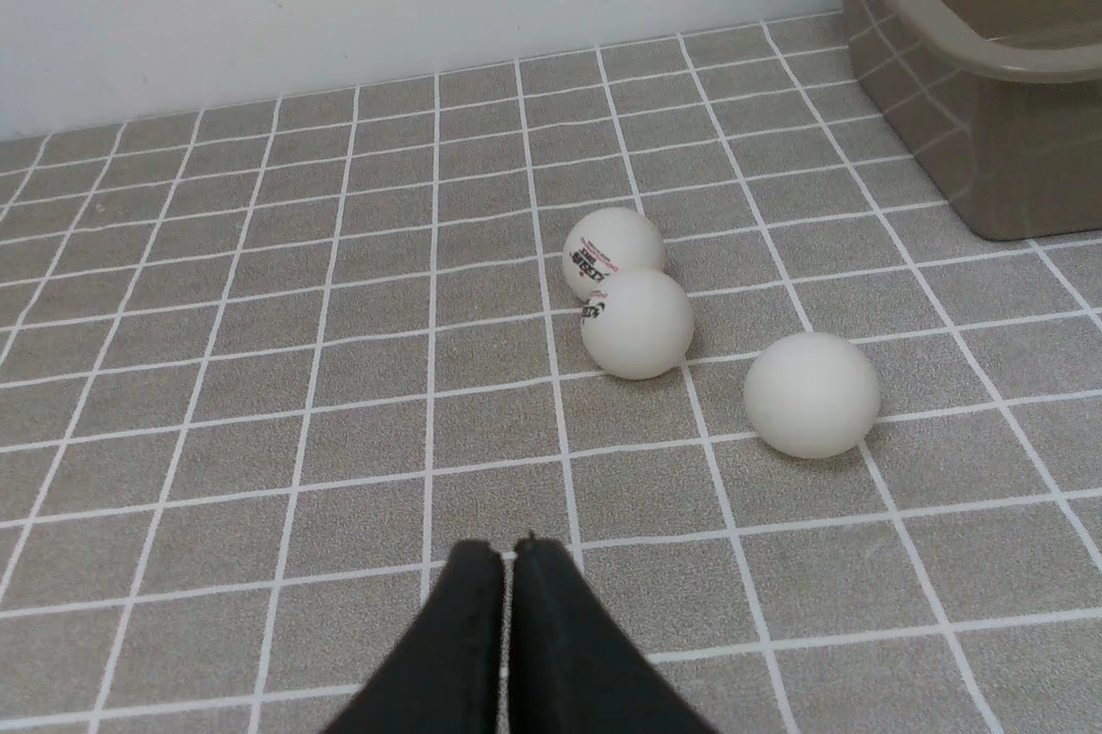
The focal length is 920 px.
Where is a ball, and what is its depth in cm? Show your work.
Location: (811, 388)
Edge pixels: (811, 332), (811, 458)
Apparent size = 458 - 332 = 126 px
Real size ~ 4.0 cm
Distance = focal length * real size / apparent size = 920 * 4.0 / 126 = 29.2 cm
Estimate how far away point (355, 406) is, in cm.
34.8
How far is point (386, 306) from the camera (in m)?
0.390
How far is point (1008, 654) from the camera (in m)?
0.241
